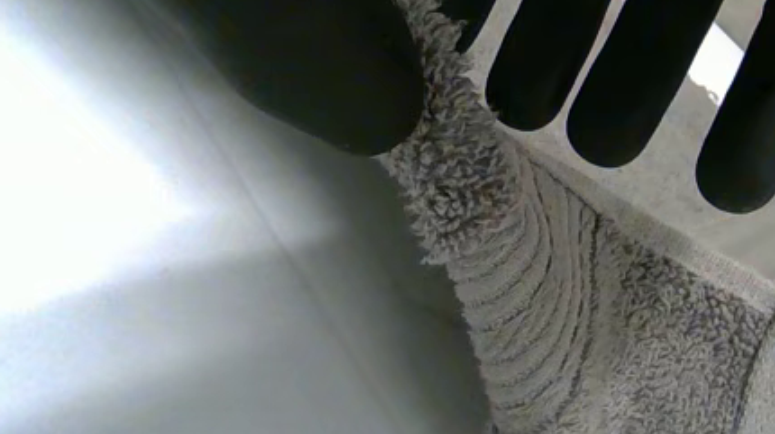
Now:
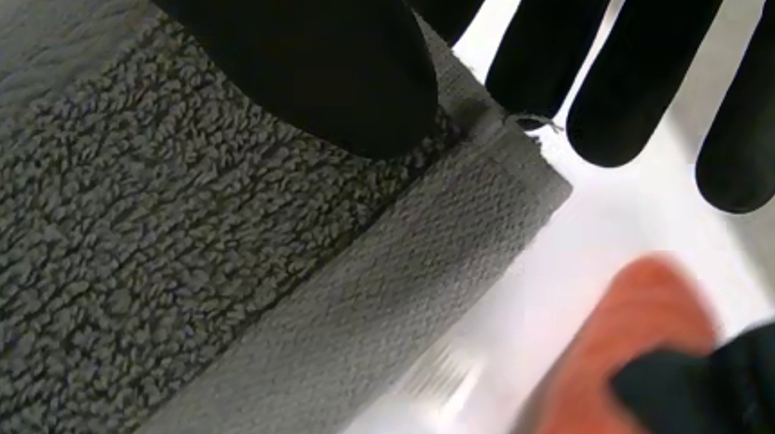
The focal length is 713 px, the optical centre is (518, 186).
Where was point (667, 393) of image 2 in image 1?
out of view
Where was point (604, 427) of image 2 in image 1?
out of view
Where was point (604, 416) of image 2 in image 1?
out of view
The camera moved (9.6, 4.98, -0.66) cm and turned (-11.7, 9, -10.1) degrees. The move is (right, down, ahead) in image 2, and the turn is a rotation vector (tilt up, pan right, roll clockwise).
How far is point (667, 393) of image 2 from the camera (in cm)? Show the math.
In image 1: out of view, so can't triangulate
Depth ≈ 24.5 cm
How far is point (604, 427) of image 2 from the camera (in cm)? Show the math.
In image 1: out of view, so can't triangulate
Depth ≈ 24.3 cm
